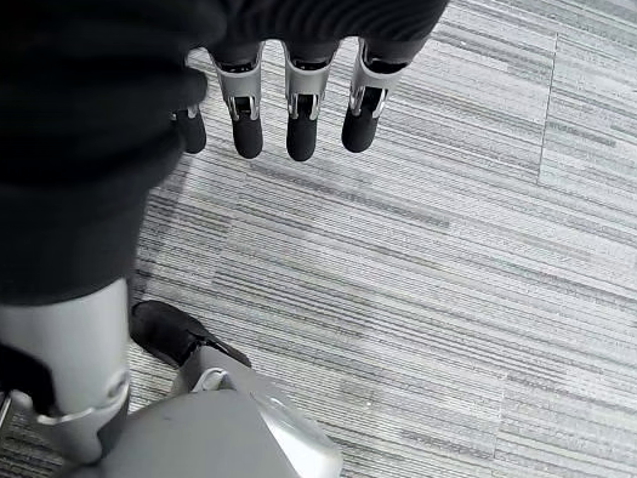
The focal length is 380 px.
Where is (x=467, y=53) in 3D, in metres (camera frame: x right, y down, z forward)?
(0.240, -0.302, 0.660)

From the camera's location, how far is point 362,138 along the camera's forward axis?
0.190m

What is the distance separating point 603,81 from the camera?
0.698m

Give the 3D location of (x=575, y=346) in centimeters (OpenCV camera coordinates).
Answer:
(36.9, 15.6, 59.7)

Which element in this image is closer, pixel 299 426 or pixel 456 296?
pixel 299 426

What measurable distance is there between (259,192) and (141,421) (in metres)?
0.446

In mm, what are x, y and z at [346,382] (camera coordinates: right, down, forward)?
(36, 194, 521)

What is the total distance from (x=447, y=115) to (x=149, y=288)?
0.518 meters

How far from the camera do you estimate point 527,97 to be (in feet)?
2.178

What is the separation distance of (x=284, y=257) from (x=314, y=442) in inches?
11.68

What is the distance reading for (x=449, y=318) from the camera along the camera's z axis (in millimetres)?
568

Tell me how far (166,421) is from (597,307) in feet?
2.210

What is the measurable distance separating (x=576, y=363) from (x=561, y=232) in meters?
0.193

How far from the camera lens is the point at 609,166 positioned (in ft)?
2.190

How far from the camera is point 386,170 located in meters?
0.593

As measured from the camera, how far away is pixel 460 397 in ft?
1.802

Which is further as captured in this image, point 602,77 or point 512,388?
point 602,77

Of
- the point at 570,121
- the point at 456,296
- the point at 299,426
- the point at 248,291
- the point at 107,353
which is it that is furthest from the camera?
the point at 570,121

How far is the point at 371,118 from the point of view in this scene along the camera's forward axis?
0.578 ft

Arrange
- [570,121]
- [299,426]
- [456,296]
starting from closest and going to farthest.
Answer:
[299,426] < [456,296] < [570,121]

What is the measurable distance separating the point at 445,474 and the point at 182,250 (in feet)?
1.521

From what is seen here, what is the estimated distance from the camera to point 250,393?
25.2 cm

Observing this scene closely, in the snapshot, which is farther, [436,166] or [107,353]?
[436,166]
